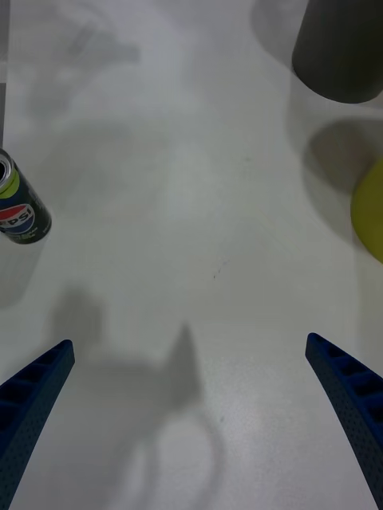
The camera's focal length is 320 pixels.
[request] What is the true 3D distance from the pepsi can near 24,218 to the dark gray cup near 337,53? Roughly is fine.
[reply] 44 cm.
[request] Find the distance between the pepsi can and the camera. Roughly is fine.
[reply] 30 cm.
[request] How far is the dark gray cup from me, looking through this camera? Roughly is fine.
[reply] 41 cm.
